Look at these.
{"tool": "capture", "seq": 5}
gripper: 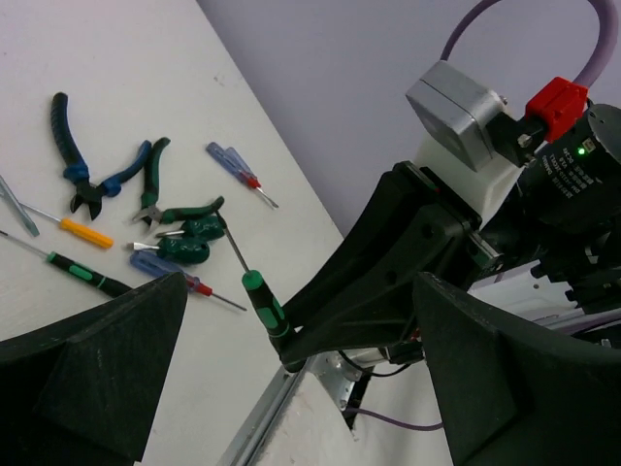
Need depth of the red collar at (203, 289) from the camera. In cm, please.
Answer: Approximately 45.5 centimetres
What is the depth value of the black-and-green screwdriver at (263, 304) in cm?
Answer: Approximately 19.0 centimetres
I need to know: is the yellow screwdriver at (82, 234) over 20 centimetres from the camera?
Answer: Yes
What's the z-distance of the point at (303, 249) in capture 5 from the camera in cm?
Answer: Approximately 69.7 centimetres
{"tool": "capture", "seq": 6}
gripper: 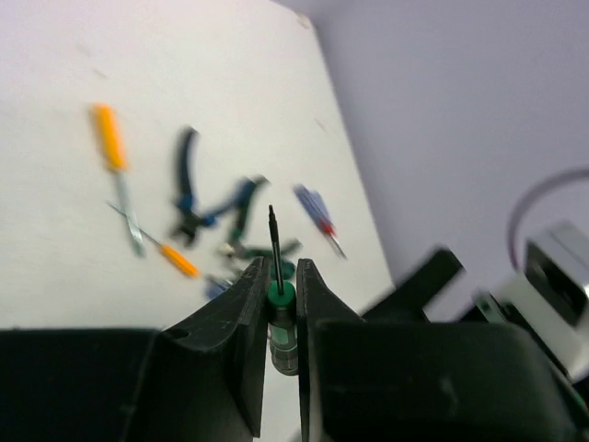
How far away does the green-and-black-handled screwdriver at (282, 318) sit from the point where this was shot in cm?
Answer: Approximately 12.7 centimetres
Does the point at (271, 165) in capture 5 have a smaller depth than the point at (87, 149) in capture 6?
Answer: No
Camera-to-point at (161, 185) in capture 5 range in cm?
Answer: Approximately 48.7 centimetres
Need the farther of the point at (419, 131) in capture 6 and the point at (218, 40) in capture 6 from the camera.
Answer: The point at (419, 131) in capture 6
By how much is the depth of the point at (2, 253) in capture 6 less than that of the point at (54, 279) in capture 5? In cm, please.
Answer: 6.2 centimetres
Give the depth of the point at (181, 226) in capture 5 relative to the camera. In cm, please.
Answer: Approximately 47.6 centimetres
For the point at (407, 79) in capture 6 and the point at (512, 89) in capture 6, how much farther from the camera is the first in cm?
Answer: Approximately 10.0 centimetres
